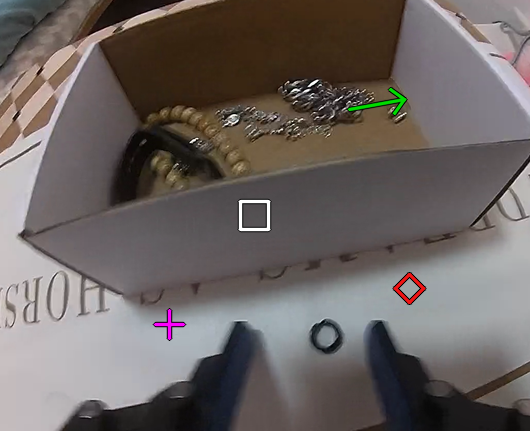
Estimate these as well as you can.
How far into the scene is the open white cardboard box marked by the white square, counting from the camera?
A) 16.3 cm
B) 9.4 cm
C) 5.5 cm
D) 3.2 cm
B
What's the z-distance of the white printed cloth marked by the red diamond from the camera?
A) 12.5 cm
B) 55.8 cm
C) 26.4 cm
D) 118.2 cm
A
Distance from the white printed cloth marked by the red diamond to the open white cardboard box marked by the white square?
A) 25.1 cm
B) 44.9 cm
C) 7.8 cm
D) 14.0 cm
C
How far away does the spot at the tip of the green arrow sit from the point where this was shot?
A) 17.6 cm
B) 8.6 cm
A
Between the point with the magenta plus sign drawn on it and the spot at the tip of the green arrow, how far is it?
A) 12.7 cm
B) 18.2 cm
B
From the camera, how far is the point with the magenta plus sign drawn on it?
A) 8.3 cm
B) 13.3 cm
B
